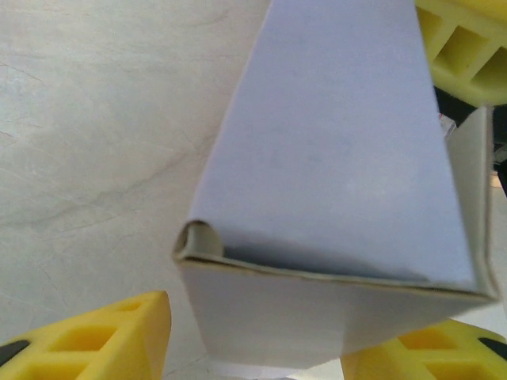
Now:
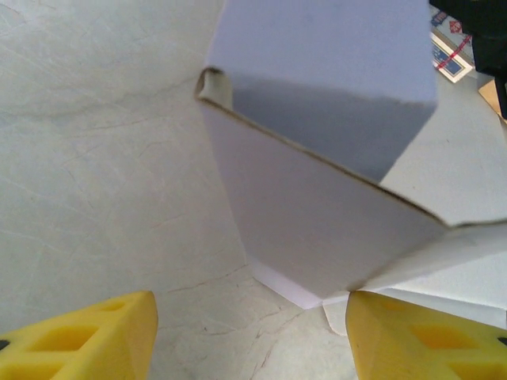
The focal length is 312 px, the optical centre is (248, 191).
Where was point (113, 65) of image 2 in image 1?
[90, 169]
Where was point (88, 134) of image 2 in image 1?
[65, 235]
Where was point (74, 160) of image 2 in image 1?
[51, 261]
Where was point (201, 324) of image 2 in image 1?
out of view
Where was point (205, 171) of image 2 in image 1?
[174, 257]
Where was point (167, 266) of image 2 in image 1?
hidden
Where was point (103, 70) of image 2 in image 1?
[80, 175]
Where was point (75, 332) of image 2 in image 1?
on the gripper
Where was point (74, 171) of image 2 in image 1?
[50, 271]
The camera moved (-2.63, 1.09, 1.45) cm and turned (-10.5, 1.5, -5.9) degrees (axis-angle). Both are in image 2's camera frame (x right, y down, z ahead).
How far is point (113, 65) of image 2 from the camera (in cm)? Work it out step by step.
Match in image 1: (90, 169)
Lens distortion: small
With the camera's turn undone = (90, 169) rotated by (10.5, -1.5, 5.9) degrees = (80, 92)
Shift in x = 80 − 113 = -33 px
Pixels from centre = 80 − 248 = -168 px
Depth = (focal length × move right − pixels from centre × move ahead) / shift = (312 × (-2.63) − (-168) × 1.45) / (-33) = (-820.56 − (-243.6)) / (-33) = -576.96 / (-33) = 17.5 cm
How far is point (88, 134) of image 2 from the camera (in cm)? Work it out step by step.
Match in image 1: (65, 235)
Lens distortion: small
With the camera's turn undone = (65, 235) rotated by (10.5, -1.5, 5.9) degrees = (54, 158)
Shift in x = 54 − 88 = -34 px
Pixels from centre = 54 − 248 = -194 px
Depth = (focal length × move right − pixels from centre × move ahead) / shift = (312 × (-2.63) − (-194) × 1.45) / (-34) = (-820.56 − (-281.3)) / (-34) = -539.26 / (-34) = 15.9 cm
